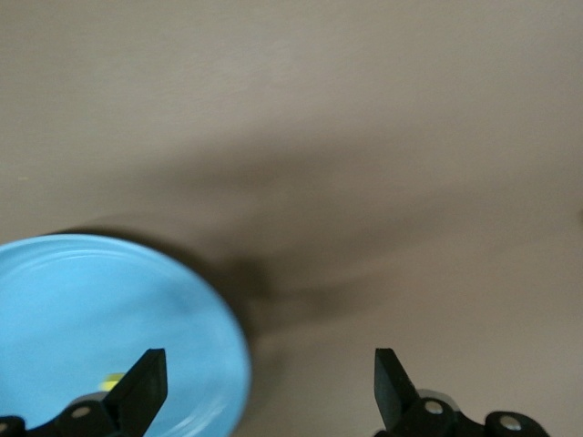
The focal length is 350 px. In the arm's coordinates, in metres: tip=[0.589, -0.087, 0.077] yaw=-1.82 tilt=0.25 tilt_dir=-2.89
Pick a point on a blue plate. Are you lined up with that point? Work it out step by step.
Blue plate: at (89, 300)
Spot straight below the gripper: (264, 277)
Error right in the picture ≈ -0.113 m
Error up in the picture ≈ -0.006 m
Picture right, in the arm's axes = (cos(yaw), sin(yaw)) = (cos(-1.82), sin(-1.82)) = (-0.247, -0.969)
Picture up, in the arm's axes = (-sin(yaw), cos(yaw)) = (0.969, -0.247)
Move = error right * picture right + error up * picture up = -0.113 * (-0.247, -0.969) + (-0.006) * (0.969, -0.247) = (0.022, 0.111) m
Goal = tip + move = (0.589, -0.087) + (0.022, 0.111) = (0.611, 0.024) m
Length of the move = sqrt(0.022^2 + 0.111^2) = 0.113 m
Lined up (within 0.02 m)? 0.113 >= 0.02, so no
